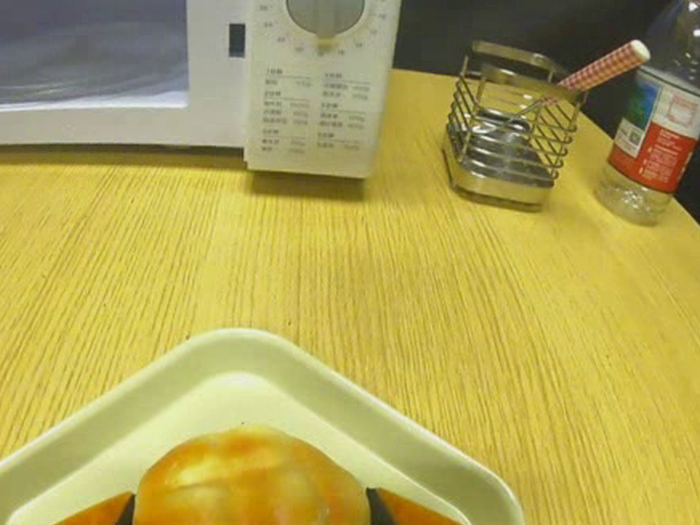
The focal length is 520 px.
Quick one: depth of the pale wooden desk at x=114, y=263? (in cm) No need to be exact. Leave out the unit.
25
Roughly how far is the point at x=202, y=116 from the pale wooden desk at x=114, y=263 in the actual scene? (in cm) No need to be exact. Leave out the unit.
12
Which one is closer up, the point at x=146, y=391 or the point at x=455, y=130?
point at x=146, y=391
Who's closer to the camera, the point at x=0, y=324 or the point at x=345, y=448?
point at x=345, y=448
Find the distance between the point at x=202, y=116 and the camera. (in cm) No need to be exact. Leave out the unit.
30
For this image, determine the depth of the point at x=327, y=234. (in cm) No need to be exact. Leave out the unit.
29
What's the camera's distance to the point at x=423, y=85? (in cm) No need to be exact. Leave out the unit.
51
